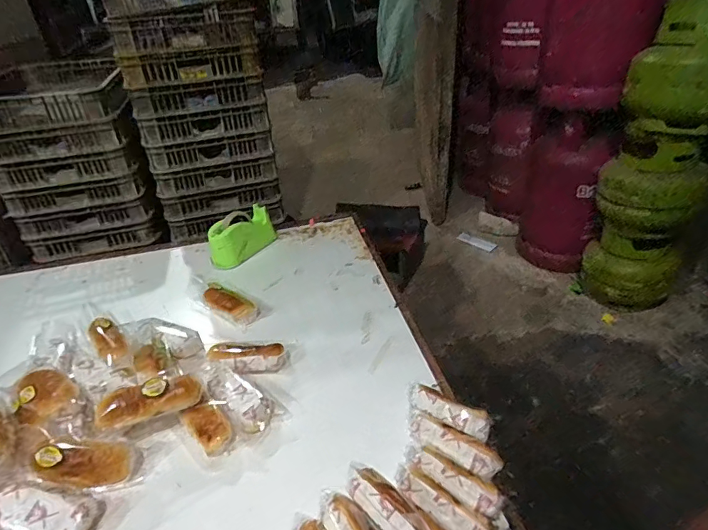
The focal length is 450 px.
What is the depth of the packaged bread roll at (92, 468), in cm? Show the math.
Edges: (30, 463), (140, 463)
True size ≈ 17.2 cm
Size in pixels = 140 − 30 = 110 px
Distance from the camera = focal length × true size / size in pixels = 450 × 17.2 / 110 = 70.4 cm
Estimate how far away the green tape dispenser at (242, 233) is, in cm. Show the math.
Edges: (210, 255), (269, 216)
True size ≈ 19.6 cm
Size in pixels = √((269 − 210)² + (255 − 216)²) = 71 px
Distance from the camera = focal length × true size / size in pixels = 450 × 19.6 / 71 = 124.2 cm
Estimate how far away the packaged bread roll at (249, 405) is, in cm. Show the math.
Edges: (202, 369), (270, 425)
True size ≈ 16.0 cm
Size in pixels = √((270 − 202)² + (425 − 369)²) = 88 px
Distance from the camera = focal length × true size / size in pixels = 450 × 16.0 / 88 = 81.8 cm
